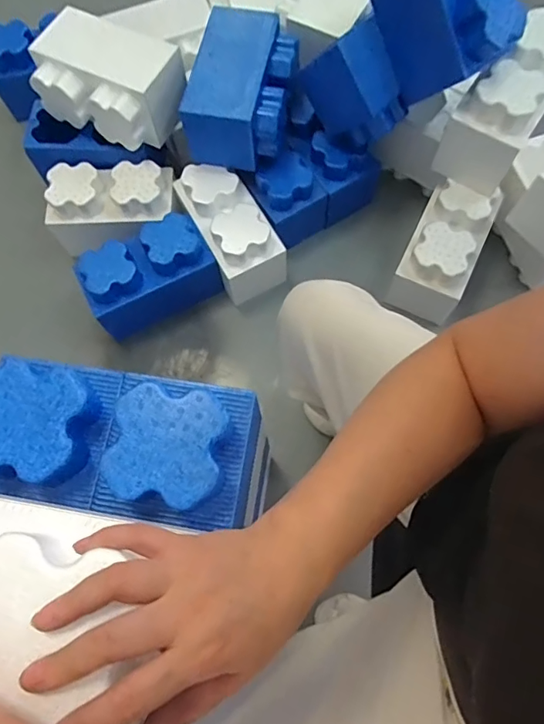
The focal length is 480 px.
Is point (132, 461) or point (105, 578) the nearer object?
point (105, 578)

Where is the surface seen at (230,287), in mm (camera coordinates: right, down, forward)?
(-102, -182, 1175)

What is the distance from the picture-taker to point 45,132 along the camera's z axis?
1.135m

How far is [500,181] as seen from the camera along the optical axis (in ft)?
3.475

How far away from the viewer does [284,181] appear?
43.40 inches

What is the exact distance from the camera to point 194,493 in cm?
45.2

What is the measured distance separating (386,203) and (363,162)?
0.524 feet

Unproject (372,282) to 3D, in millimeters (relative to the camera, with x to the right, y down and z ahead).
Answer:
(273, -216, 1320)

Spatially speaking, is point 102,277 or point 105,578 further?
point 102,277

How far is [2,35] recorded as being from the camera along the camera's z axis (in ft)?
3.963

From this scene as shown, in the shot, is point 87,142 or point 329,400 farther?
point 87,142

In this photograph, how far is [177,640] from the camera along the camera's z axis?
9.68 inches

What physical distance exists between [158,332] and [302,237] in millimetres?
435

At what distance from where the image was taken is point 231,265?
1.080 meters

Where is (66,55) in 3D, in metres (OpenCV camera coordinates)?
(-0.430, -0.642, 1.009)

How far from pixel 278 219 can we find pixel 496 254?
1.893 feet

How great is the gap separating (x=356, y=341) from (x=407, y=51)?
2.182ft

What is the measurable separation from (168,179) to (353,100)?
45.1 centimetres

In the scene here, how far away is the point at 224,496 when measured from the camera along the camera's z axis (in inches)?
19.83

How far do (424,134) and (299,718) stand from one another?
1.125 metres

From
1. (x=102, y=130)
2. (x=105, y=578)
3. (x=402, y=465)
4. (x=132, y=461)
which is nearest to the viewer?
(x=105, y=578)

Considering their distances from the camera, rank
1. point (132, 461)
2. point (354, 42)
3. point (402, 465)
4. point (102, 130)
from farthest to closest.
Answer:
point (102, 130) > point (354, 42) > point (132, 461) > point (402, 465)

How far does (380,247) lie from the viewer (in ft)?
4.213
